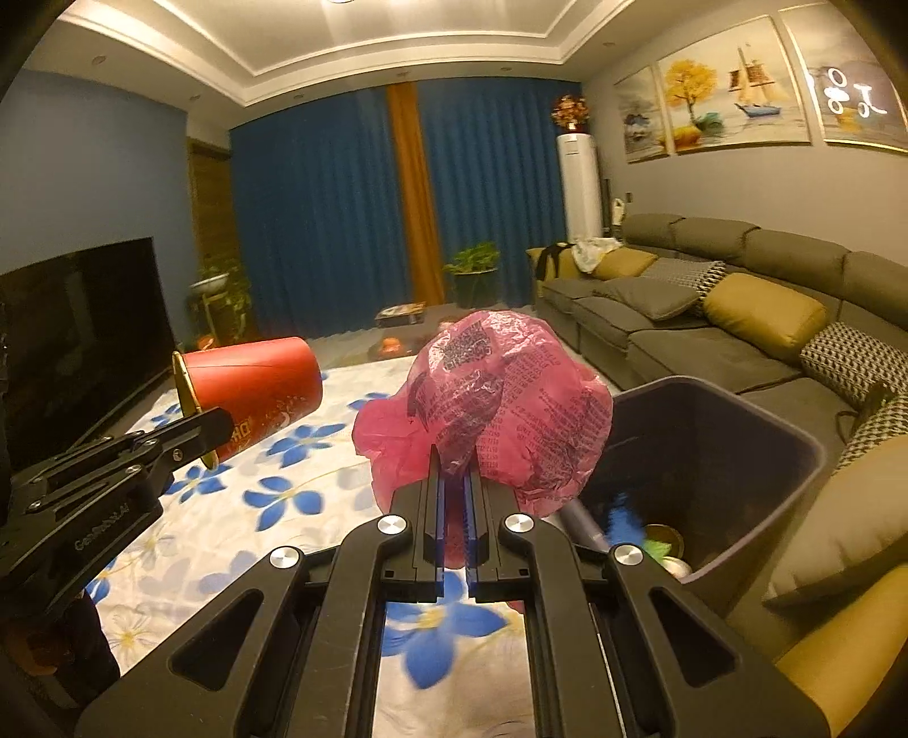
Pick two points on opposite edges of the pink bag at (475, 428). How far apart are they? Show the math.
Real size: about 7.5 cm
Edges: (411, 366), (558, 509)
Size in pixels = sqrt((558 - 411)^2 + (509 - 366)^2) = 205 px
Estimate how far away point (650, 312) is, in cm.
146.0
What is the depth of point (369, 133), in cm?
263.0
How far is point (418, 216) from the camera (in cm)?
298.1
